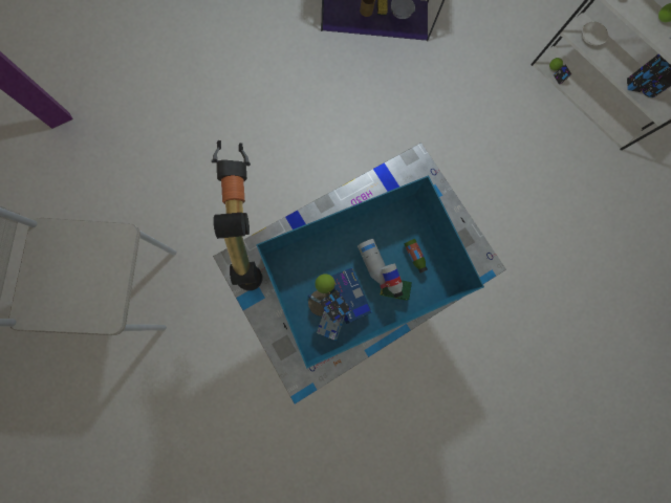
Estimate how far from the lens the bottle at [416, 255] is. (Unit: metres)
Around 1.31 meters.
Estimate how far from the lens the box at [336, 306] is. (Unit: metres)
Around 1.19 meters.
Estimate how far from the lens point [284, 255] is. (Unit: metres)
Around 1.32 meters.
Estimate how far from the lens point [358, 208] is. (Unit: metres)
Around 1.24 meters.
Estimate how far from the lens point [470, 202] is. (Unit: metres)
Around 2.11 meters.
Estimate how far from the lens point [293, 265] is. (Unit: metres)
Around 1.32 meters.
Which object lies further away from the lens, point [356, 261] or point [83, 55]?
Point [83, 55].
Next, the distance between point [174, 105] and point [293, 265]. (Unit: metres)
Around 1.39 meters.
